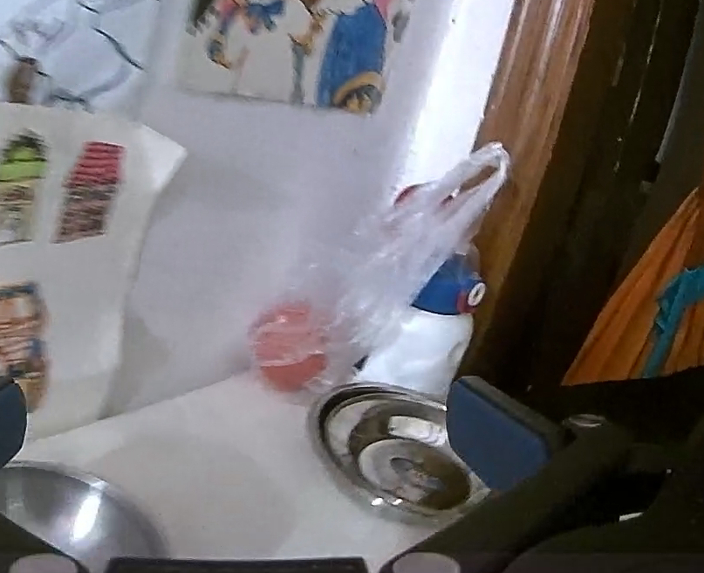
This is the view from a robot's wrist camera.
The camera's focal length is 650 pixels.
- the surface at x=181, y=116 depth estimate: 39.1 centimetres
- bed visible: NO
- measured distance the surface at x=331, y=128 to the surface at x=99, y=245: 23.2 centimetres
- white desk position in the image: x=228, y=436
